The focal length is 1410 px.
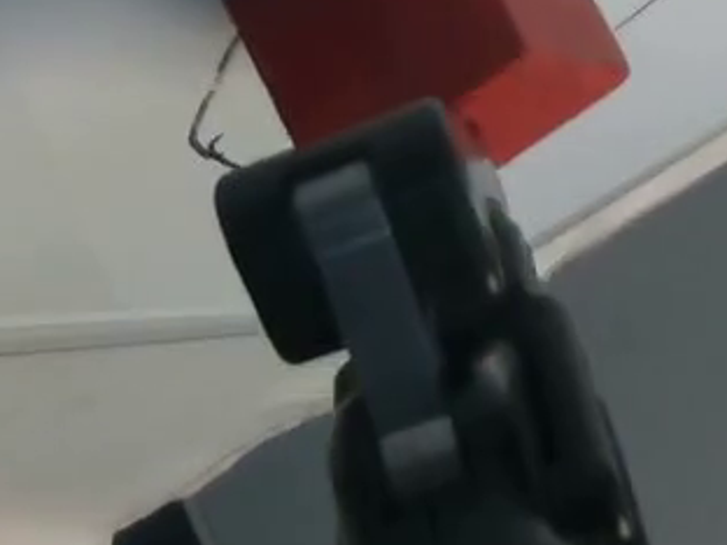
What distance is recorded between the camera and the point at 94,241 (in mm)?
394

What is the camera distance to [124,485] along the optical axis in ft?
2.504

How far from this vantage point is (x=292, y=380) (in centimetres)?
70.3

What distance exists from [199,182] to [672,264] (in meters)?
1.054

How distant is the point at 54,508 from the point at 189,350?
21.4cm

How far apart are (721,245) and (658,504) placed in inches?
10.02

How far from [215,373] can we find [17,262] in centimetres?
24.7

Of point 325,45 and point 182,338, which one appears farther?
point 182,338

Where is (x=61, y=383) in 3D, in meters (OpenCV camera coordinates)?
(-0.114, 0.042, 0.530)

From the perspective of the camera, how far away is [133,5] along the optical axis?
284mm

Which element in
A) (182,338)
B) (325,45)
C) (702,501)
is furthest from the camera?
(702,501)

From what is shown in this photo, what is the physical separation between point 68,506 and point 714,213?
80.9cm

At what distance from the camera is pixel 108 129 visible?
0.330 metres

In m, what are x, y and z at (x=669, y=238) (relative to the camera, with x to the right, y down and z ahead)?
(0.291, -0.031, 1.388)

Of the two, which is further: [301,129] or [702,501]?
[702,501]

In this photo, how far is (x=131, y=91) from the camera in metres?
0.318

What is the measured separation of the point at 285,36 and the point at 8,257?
0.132 meters

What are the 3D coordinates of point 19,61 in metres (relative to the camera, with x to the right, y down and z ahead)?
(-0.069, -0.042, 0.283)

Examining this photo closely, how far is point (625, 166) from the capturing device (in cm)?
58.5

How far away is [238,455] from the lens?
830 mm

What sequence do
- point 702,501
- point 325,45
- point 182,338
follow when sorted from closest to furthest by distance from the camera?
point 325,45, point 182,338, point 702,501

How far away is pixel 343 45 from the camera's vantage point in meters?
0.272
